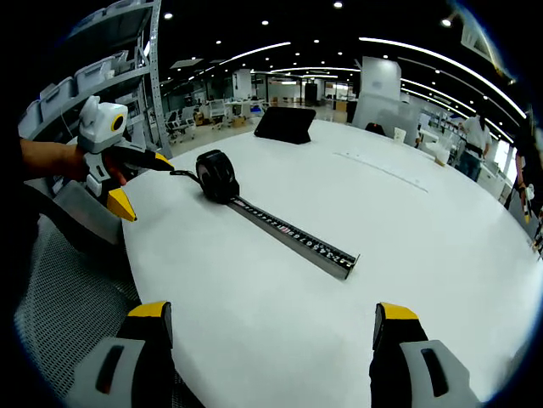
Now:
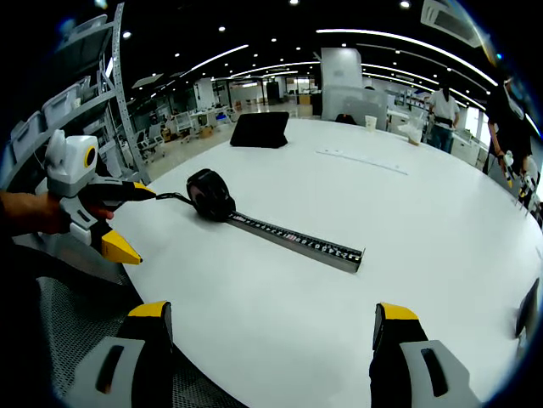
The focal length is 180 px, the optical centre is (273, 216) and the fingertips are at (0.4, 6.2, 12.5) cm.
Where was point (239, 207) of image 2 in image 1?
[243, 193]
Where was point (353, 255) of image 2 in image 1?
[345, 260]
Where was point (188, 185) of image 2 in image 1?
[197, 163]
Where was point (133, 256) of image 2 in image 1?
[130, 214]
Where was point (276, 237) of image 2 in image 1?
[270, 227]
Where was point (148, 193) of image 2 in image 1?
[165, 165]
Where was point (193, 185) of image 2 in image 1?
[202, 164]
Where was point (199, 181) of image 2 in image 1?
[207, 160]
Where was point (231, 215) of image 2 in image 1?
[232, 198]
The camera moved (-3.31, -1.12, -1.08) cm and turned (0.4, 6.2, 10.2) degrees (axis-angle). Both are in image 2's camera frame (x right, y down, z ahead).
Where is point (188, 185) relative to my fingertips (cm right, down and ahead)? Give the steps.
In image 1: (197, 163)
Lens distortion: small
With the camera's turn undone = (197, 163) rotated by (-0.4, -6.2, -10.2) degrees = (164, 178)
Parallax in x = 164 - 188 = -24 px
Pixels from centre = 164 - 273 = -109 px
Depth = (focal length * move right - pixels from centre * move ahead) / parallax = (180 * (-3.31) - (-109) * (-1.08)) / (-24) = (-595.8 - 117.72) / (-24) = -713.52 / (-24) = 29.7 cm
Right of the camera ≈ -15.3 cm
Down from the camera ≈ -5.5 cm
Offset = (right, down, depth) - fingertips = (-15.3, -5.5, 29.7) - (0.4, 6.2, 12.5) = (-15.7, -11.7, 17.2) cm
Would the fingertips close on that exact spot? no
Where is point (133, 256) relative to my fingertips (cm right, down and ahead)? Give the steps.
In image 1: (130, 214)
Lens distortion: too large to triangulate
Depth by eye ≈ 13.3 cm
Right of the camera ≈ -13.6 cm
Down from the camera ≈ 3.9 cm
Offset = (right, down, depth) - fingertips = (-13.6, 3.9, 13.3) - (0.4, 6.2, 12.5) = (-14.0, -2.3, 0.8) cm
Would the fingertips close on that exact spot? no
